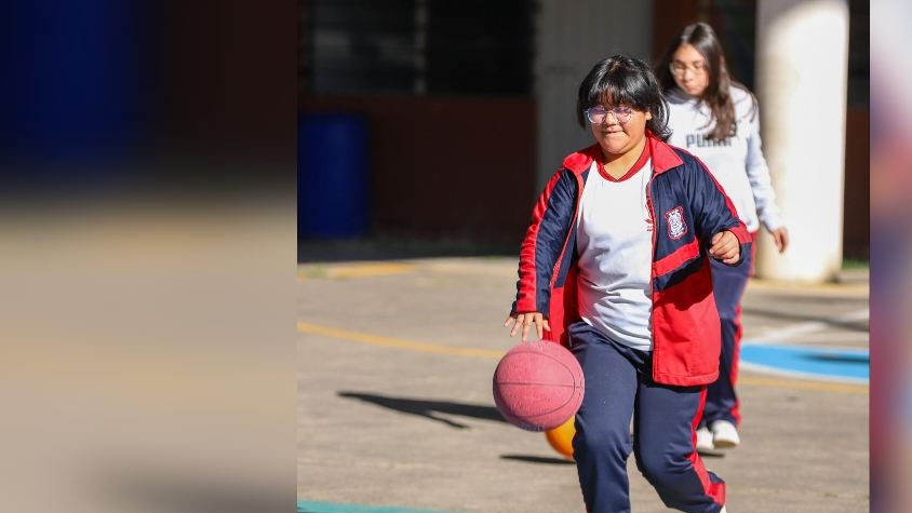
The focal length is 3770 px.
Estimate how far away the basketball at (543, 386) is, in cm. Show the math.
Endpoints: (492, 386), (584, 386)
Actual size ≈ 27.6 cm
Size in pixels = 584 − 492 = 92 px
Depth = focal length × actual size / size in pixels = 3770 × 27.6 / 92 = 1131.0 cm
